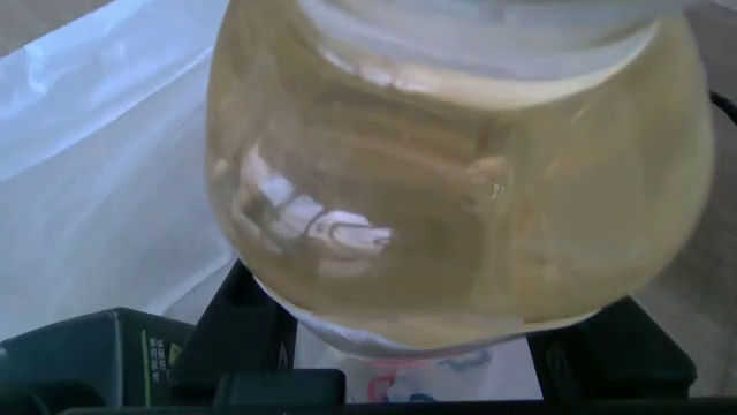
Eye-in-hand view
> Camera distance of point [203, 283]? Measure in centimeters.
Roughly 19.1 centimeters.
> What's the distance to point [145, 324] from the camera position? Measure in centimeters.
Depth: 10.0 centimeters.
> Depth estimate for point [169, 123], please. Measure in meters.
That's 0.166 meters.
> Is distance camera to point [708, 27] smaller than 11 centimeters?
Nope
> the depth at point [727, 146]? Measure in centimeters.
Roughly 19.8 centimeters from the viewpoint.
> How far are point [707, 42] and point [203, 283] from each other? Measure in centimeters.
Close to 34.0 centimeters.
